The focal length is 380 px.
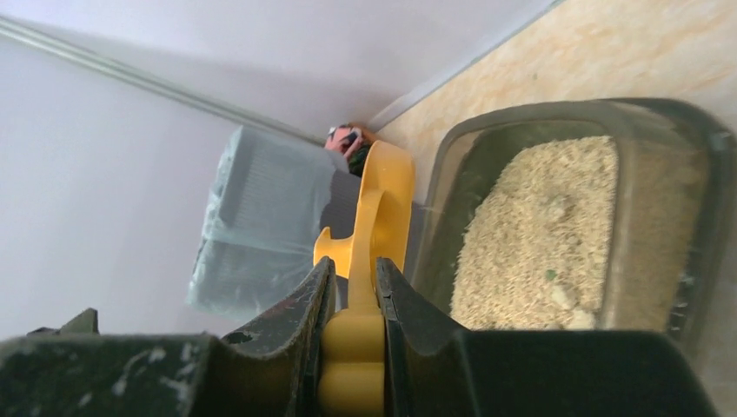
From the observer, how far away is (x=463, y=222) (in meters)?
0.443

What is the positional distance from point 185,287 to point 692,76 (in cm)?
95.4

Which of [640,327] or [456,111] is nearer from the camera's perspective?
[640,327]

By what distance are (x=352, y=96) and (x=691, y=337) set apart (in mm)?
750

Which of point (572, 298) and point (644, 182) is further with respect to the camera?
point (572, 298)

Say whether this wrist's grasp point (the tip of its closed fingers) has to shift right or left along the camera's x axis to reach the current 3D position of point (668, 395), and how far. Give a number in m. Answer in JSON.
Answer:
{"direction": "right", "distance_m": 0.029}

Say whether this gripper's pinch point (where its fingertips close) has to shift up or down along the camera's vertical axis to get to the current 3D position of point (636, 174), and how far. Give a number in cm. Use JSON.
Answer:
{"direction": "up", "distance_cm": 4.1}

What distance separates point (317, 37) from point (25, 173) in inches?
26.84

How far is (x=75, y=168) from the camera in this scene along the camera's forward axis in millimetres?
822

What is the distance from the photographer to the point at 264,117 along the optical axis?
1010mm

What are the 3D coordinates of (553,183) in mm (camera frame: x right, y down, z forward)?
(180, -27, 364)

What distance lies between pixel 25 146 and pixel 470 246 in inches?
36.89

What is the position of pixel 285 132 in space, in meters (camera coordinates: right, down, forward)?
(-0.230, -0.217, 1.037)

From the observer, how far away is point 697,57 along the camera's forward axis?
0.302 metres

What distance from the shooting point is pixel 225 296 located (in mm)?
432

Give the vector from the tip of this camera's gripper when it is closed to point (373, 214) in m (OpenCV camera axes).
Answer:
(0.006, -0.019, 0.036)

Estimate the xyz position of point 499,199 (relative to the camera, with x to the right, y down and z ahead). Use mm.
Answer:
(145, -13, 417)

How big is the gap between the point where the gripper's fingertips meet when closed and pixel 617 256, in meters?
0.160

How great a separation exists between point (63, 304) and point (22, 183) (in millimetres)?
268

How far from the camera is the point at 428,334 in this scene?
0.258 ft

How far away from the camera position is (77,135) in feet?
2.734

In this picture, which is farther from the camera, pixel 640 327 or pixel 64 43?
pixel 64 43

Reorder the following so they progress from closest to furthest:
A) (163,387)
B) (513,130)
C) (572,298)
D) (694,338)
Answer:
1. (163,387)
2. (694,338)
3. (572,298)
4. (513,130)

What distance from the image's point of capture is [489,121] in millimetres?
332

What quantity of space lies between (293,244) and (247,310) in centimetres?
9.7

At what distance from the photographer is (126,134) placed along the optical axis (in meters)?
0.877

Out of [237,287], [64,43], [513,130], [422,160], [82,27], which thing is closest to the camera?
[513,130]
